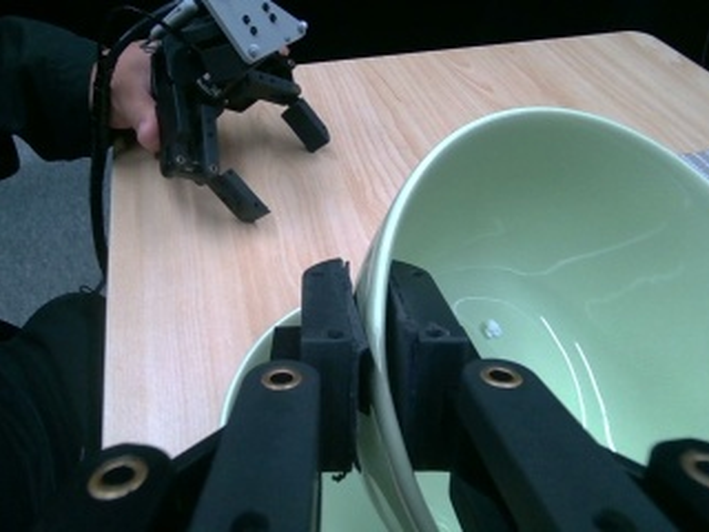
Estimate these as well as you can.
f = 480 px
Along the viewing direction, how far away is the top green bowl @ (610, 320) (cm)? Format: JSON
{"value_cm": 15.5}
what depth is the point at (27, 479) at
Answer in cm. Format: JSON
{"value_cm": 25.5}
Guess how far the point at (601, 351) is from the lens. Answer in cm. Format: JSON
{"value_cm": 16.0}
